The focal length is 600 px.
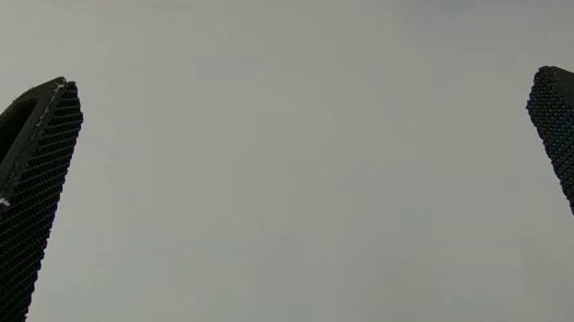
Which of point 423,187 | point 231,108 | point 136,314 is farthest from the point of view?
point 231,108

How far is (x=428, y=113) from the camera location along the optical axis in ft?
1.15

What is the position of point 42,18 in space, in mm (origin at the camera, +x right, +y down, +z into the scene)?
(-170, -99, 404)

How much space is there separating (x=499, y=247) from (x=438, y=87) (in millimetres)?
123

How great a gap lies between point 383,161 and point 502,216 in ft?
0.21

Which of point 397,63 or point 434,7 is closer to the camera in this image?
point 397,63

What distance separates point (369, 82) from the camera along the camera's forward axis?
0.37 m

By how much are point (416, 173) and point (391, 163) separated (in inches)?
0.56

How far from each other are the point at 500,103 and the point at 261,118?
0.475 feet

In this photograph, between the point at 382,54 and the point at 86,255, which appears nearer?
the point at 86,255

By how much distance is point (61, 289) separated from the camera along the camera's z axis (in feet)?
0.81

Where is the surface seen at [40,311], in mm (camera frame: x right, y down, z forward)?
(-99, 60, 240)

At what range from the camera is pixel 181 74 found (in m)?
0.36

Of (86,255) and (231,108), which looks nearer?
(86,255)

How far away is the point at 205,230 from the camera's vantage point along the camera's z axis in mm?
276

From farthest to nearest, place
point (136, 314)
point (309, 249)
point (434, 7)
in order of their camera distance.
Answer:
point (434, 7) > point (309, 249) > point (136, 314)

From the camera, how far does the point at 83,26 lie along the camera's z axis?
40.0 centimetres

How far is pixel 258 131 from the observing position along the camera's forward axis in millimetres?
330

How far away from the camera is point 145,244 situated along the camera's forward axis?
0.27 metres

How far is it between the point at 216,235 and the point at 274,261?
3.0 centimetres

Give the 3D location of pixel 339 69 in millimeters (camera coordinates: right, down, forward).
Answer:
(33, -58, 378)

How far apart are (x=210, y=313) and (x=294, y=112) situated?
0.450 ft

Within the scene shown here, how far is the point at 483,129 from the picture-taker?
342 mm
